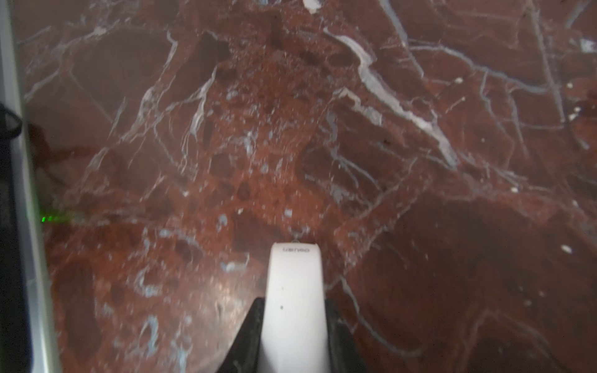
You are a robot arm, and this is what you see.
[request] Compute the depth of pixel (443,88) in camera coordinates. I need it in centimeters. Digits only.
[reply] 13.1
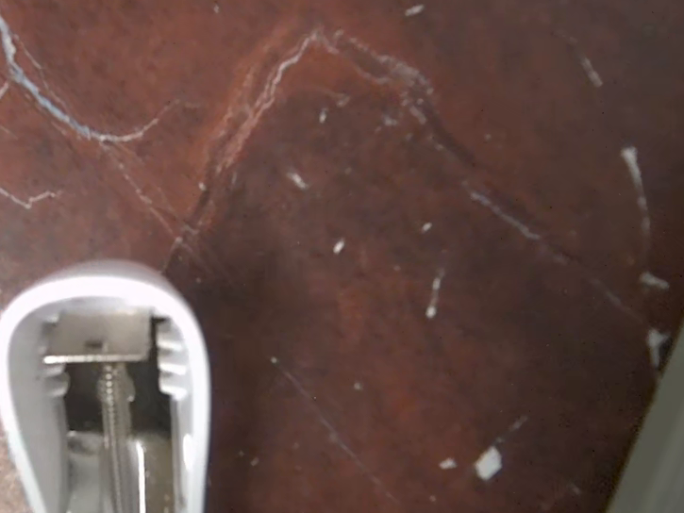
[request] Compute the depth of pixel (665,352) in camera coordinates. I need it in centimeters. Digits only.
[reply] 13.2
